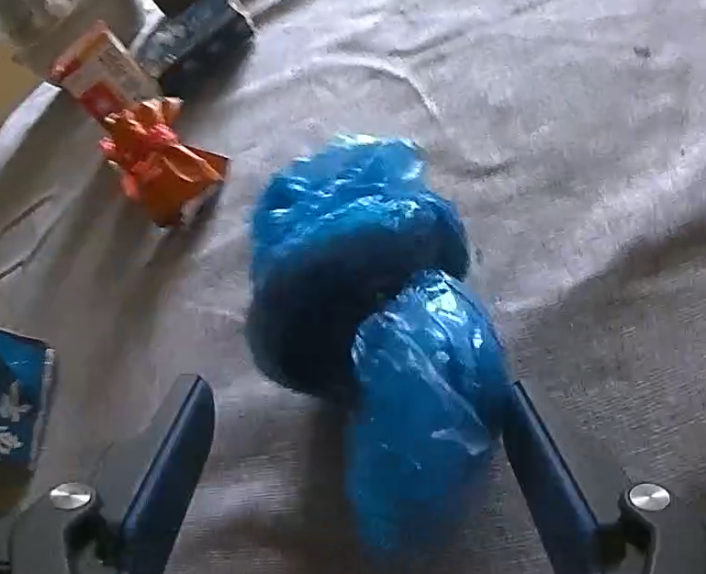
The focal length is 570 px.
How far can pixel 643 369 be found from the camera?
14.1 cm

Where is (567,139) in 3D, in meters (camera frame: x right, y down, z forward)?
(0.083, -0.056, 0.201)

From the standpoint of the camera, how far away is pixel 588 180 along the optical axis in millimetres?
187

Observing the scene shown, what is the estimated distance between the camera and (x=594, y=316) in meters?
0.157

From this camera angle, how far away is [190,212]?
0.295 meters

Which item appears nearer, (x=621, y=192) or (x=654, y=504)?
(x=654, y=504)

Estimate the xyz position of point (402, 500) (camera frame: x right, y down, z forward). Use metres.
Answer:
(0.009, 0.040, 0.099)

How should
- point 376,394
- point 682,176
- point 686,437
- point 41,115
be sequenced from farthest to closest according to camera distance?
point 41,115, point 682,176, point 686,437, point 376,394

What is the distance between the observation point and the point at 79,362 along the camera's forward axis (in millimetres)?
271

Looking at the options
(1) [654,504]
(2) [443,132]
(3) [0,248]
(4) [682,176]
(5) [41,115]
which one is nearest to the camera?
(1) [654,504]

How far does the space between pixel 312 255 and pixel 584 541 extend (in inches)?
3.06

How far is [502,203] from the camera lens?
0.658 feet

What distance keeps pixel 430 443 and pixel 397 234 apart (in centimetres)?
4.5

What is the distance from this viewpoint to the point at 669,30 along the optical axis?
20.3 cm

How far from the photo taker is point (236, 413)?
205mm

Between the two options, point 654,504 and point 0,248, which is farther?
point 0,248

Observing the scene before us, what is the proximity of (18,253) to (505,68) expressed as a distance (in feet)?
1.227

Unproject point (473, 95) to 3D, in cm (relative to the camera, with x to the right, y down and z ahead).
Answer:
(5.5, -8.6, 24.0)

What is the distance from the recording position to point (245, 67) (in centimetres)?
36.6

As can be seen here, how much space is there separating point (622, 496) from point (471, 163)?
0.165 meters

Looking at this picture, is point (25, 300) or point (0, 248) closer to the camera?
point (25, 300)

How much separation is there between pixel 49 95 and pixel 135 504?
70.7cm

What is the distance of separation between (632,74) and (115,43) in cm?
32.3
